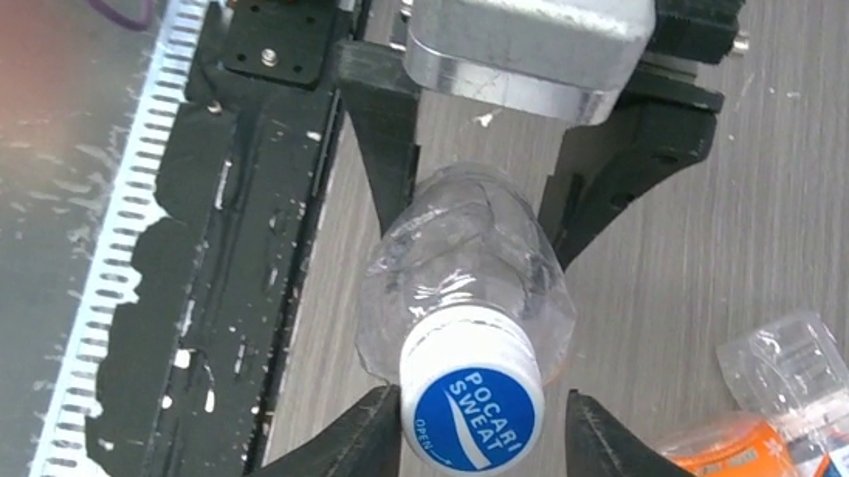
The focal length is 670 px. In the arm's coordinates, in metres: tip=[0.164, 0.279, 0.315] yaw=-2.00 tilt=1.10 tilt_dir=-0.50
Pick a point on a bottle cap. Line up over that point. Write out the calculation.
Bottle cap: at (468, 370)
Where the gripper would land: (479, 406)
Error right in the picture ≈ -0.005 m
Error up in the picture ≈ 0.006 m
Picture right, in the arm's axes = (cos(yaw), sin(yaw)) = (cos(-2.00), sin(-2.00)) = (-0.416, -0.909)
Picture up, in the arm's axes = (-sin(yaw), cos(yaw)) = (0.909, -0.416)
Move = error right × picture right + error up × picture up = -0.005 × (-0.416, -0.909) + 0.006 × (0.909, -0.416) = (0.008, 0.002) m
Goal = tip + move = (0.164, 0.279) + (0.008, 0.002) = (0.172, 0.281) m
Length of the move = √(0.008² + 0.002²) = 0.008 m
Lined up already (within 0.02 m)? 0.008 < 0.02, so yes
